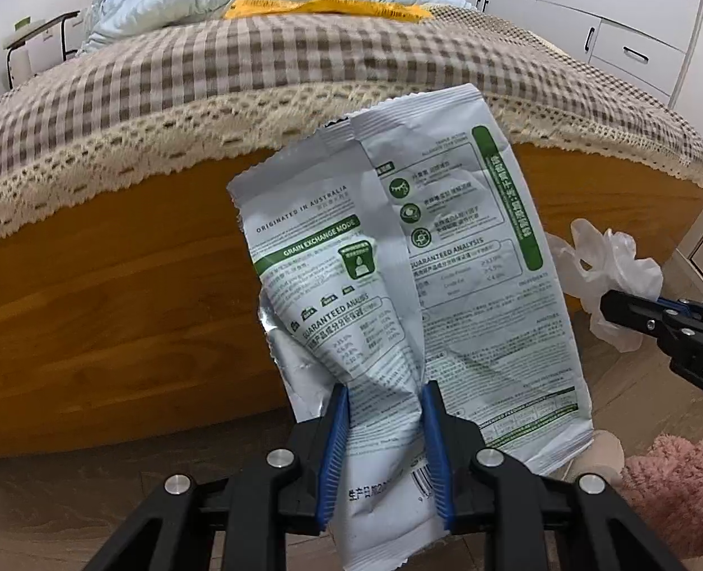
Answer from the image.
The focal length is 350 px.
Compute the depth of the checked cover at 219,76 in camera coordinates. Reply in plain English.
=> Close to 165 millimetres.
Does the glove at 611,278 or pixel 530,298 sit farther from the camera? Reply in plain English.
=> The glove at 611,278 is farther.
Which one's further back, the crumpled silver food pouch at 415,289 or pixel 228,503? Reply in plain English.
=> The crumpled silver food pouch at 415,289.
